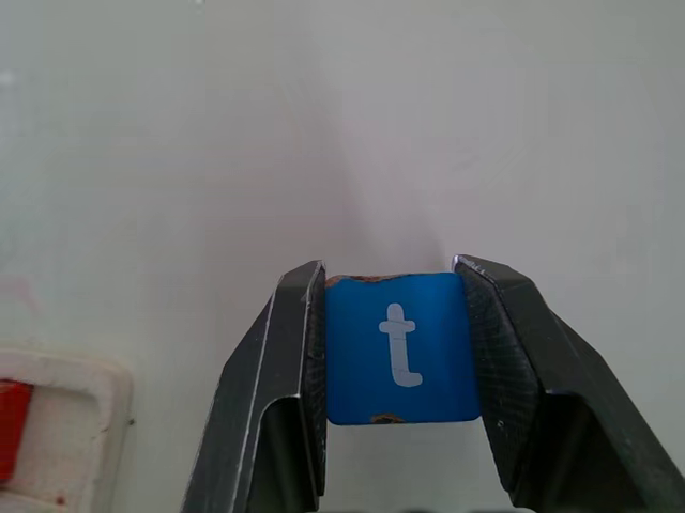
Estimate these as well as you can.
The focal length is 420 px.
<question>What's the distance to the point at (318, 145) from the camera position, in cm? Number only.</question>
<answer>14.1</answer>
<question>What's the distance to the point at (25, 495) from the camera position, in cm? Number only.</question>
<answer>13.0</answer>
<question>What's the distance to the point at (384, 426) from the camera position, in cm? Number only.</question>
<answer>10.6</answer>
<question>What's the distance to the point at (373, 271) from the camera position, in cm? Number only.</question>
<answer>12.6</answer>
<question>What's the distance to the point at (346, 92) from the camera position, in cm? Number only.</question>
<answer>14.3</answer>
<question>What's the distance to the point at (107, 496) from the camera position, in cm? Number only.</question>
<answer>12.7</answer>
